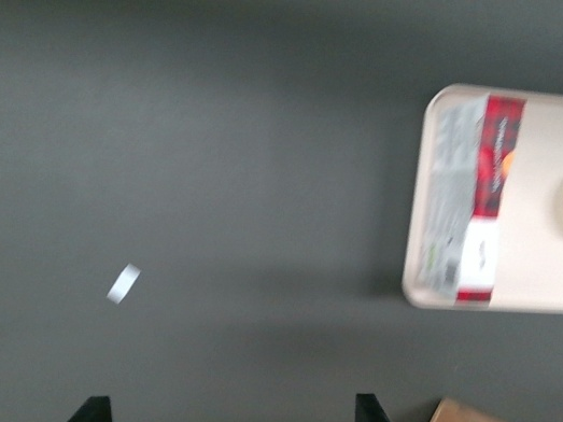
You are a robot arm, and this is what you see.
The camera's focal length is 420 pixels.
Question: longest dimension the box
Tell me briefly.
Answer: Measured end to end, the box is approximately 20.6 cm.

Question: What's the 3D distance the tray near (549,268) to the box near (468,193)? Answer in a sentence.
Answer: The direct distance between the tray and the box works out to 22.6 cm.

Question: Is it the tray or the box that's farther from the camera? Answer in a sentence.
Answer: Of the tray and the box, the one sitting further away is the tray.

